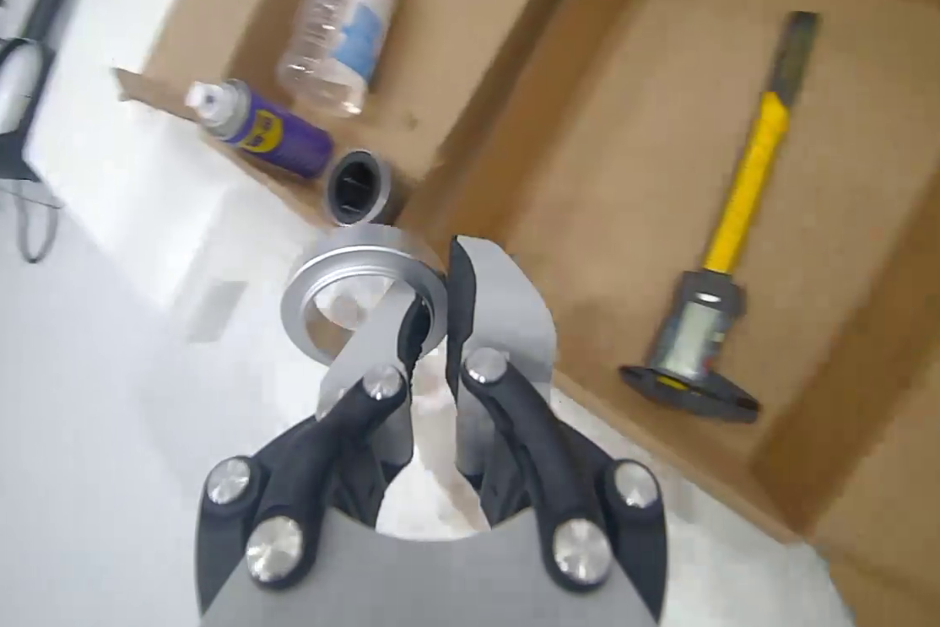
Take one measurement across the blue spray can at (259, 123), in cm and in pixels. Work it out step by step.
Real size ~ 4.1 cm
Edge pixels: (243, 152), (272, 102)
Size in pixels = sqrt((272 - 243)**2 + (152 - 102)**2) = 58 px
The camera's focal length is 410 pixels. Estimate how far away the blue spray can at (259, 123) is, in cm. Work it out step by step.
Depth = focal length * real size / size in pixels = 410 * 4.1 / 58 = 29.0 cm
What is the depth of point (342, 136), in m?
0.348
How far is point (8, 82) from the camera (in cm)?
172.2
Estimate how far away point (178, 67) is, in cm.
41.2
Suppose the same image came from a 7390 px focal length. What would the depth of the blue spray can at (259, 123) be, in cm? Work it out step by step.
Depth = focal length * real size / size in pixels = 7390 * 4.1 / 58 = 522.4 cm
